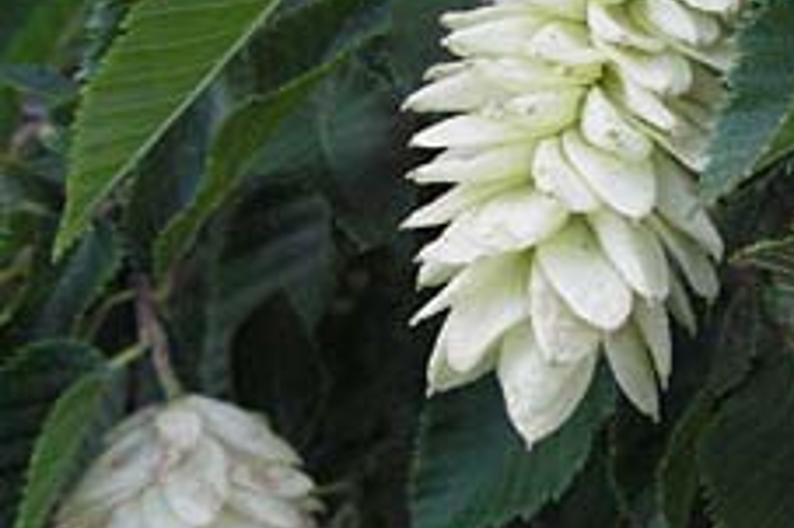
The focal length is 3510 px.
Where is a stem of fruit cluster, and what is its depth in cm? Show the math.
Location: (155, 340)
Edge pixels: (141, 277), (173, 400)
Span in pixels = √((173 - 141)² + (400 - 277)²) = 127 px
True span ≈ 1.6 cm
Depth = focal length · true span / span in pixels = 3510 · 1.6 / 127 = 44.2 cm
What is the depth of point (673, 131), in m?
0.344
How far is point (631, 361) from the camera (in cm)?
35.0
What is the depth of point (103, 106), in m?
0.358
